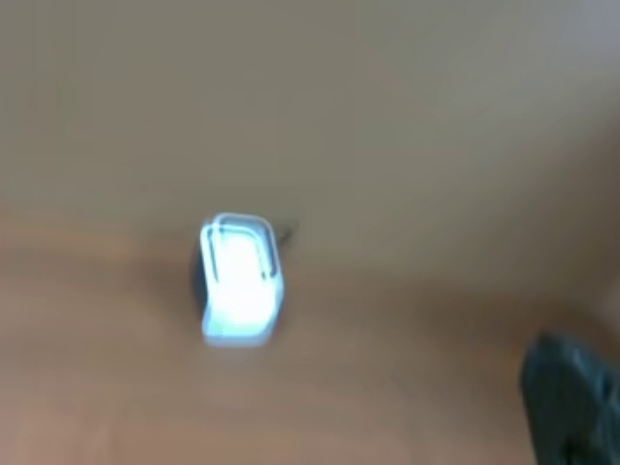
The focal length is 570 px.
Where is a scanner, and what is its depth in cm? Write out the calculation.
Pixel: (242, 279)
Edges: (237, 215), (245, 347)
Apparent size = sqrt((245 - 237)^2 + (347 - 215)^2) = 132 px
True size ≈ 17.0 cm
Distance from the camera = focal length * true size / apparent size = 570 * 17.0 / 132 = 73.4 cm
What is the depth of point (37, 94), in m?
0.661
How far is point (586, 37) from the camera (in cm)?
73.6
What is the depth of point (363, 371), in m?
0.723
